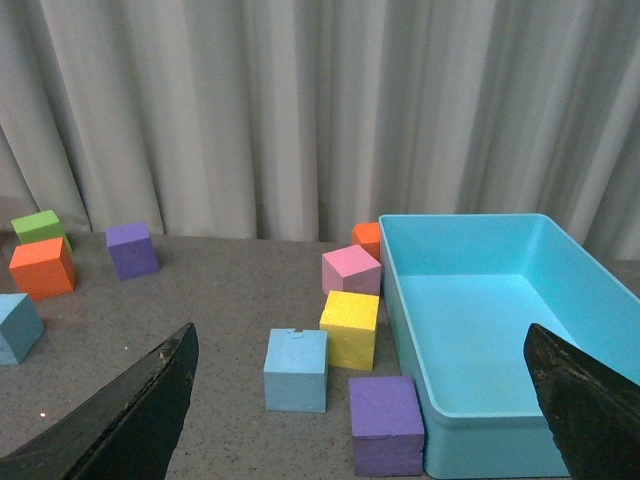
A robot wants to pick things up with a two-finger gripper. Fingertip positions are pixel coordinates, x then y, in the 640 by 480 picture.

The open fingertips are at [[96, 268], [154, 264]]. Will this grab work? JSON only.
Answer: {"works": false, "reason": "slips"}

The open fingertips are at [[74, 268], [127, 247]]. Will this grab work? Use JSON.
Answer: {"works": false, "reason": "finger_hits_object"}

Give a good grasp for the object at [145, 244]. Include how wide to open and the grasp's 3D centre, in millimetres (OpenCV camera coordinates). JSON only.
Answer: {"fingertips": [[104, 257], [159, 243]], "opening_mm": 81, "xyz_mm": [-292, 8, 616]}

